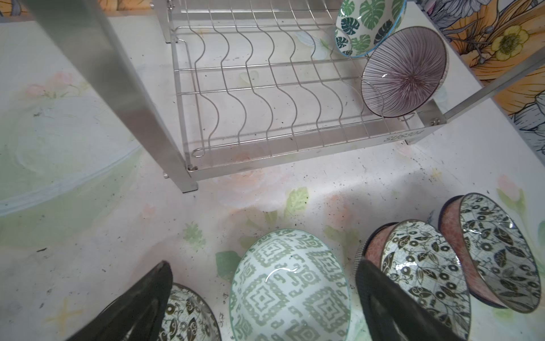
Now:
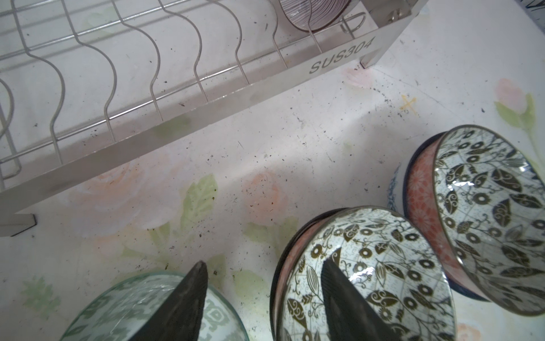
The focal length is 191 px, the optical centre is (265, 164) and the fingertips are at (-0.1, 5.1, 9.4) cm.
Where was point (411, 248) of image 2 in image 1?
[444, 256]
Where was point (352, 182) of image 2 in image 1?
[396, 217]
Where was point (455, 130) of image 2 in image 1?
[471, 194]
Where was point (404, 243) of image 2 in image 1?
[439, 253]
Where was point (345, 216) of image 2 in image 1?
[410, 224]
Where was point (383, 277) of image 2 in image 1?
[421, 278]
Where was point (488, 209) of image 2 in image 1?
[491, 254]
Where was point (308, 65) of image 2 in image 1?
[382, 139]
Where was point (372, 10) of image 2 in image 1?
[419, 112]
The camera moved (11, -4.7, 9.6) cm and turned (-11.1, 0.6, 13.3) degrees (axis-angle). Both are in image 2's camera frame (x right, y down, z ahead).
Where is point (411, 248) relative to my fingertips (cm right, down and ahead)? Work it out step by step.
Same point in image 1: (444, 256)
Lens distortion: small
With the camera's turn undone = (444, 256) rotated by (11.1, -0.6, -13.3) degrees = (443, 174)
Disparity in y = 174 - 248 = -74 px
Pixels from centre = 174 - 164 = 10 px
Depth = (focal length × move down - pixels from centre × move ahead) / disparity = (191 × (-4.7) - 10 × 9.6) / (-74) = (-897.7 - 96) / (-74) = -993.7 / (-74) = 13.4 cm
Right of the camera ≈ 10.3 cm
Down from the camera ≈ 5.5 cm
Offset = (right, down, depth) - fingertips = (10.3, 5.5, 13.4) - (-0.1, 5.1, 9.4) = (10.4, 0.4, 4.0) cm
Is that point where the fingertips would close? no
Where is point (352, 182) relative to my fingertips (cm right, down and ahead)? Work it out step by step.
Same point in image 1: (396, 217)
Lens distortion: small
With the camera's turn undone = (396, 217) rotated by (11.1, -0.6, -13.3) degrees = (395, 149)
Disparity in x = 395 - 352 = 43 px
Pixels from centre = 395 - 265 = 130 px
Depth = (focal length × move right - pixels from centre × move ahead) / disparity = (191 × 11 - 130 × 9.6) / 43 = (2101 - 1248) / 43 = 853 / 43 = 19.8 cm
Right of the camera ≈ 9.0 cm
Down from the camera ≈ 1.7 cm
Offset = (right, down, depth) - fingertips = (9.0, 1.7, 19.8) - (-0.1, 5.1, 9.4) = (9.1, -3.4, 10.4) cm
Is that point where the fingertips would close? no
